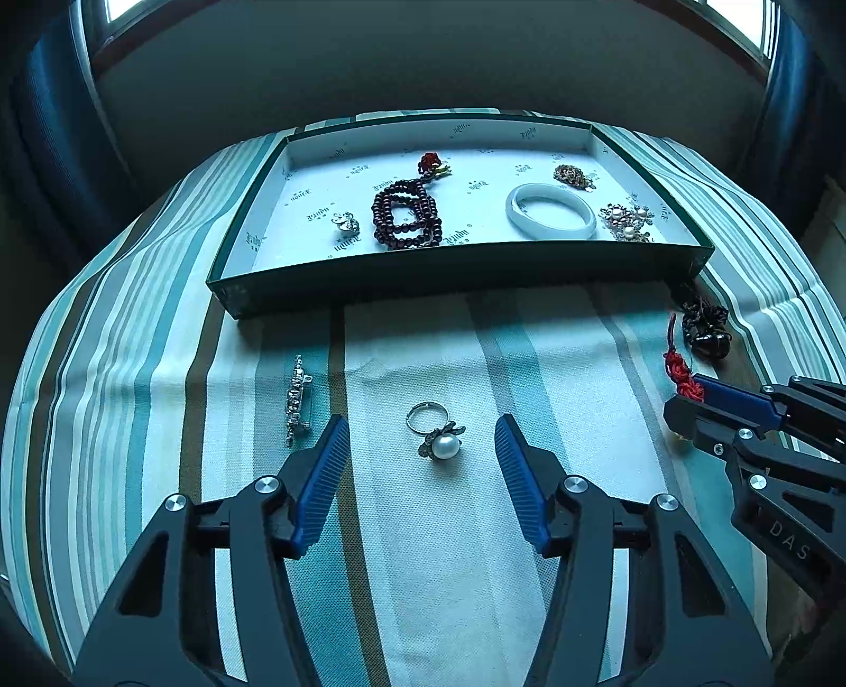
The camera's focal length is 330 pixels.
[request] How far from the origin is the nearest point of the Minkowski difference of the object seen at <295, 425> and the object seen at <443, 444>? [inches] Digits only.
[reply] 1.7
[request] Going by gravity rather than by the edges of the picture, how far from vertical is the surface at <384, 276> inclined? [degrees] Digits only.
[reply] 4
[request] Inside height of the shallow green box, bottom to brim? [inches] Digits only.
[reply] 1.3
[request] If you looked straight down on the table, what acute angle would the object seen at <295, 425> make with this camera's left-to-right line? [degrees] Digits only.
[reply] 88
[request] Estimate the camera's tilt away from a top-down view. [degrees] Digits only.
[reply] 32
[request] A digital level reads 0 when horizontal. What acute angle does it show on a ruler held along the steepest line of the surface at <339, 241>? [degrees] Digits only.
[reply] 0
